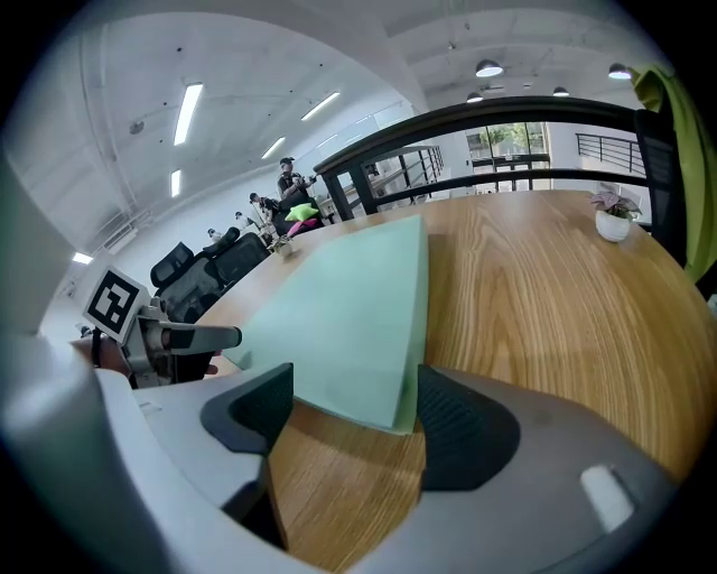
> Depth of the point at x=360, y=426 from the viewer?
11.1 cm.
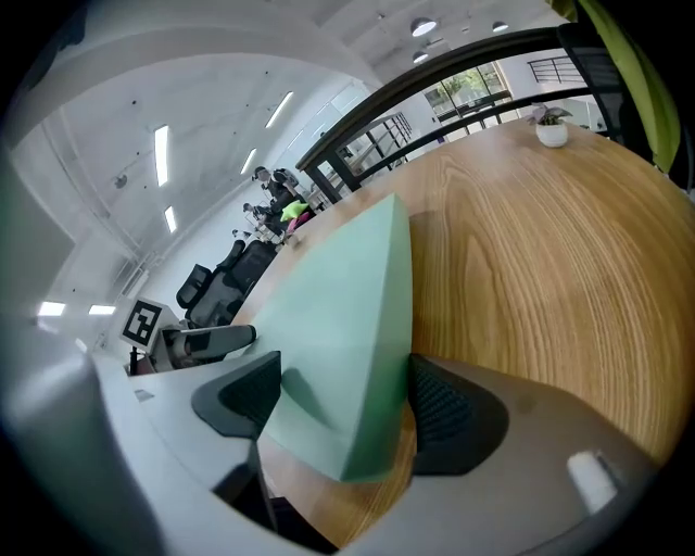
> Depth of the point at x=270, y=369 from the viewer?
7.6 cm.
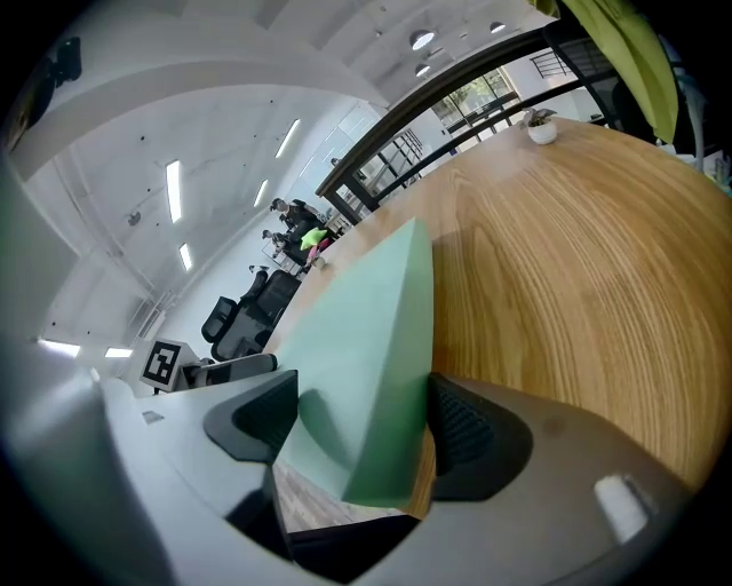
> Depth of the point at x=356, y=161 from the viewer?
65.3 cm.
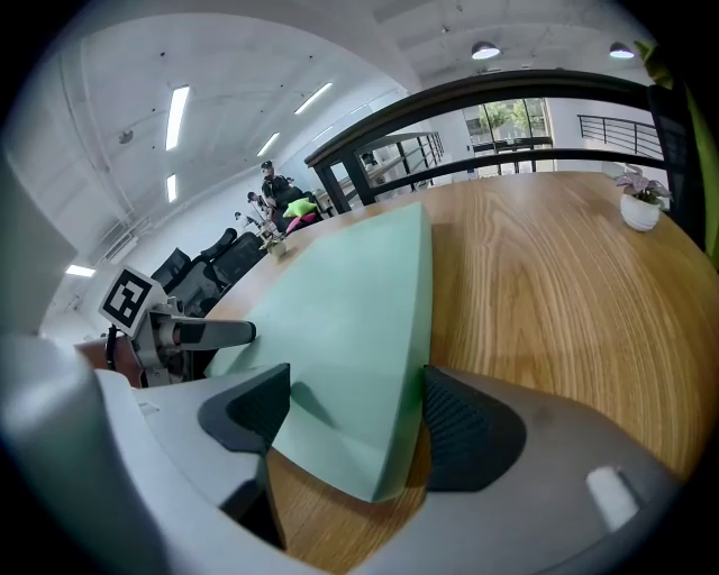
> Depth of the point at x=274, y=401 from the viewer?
6.6 cm.
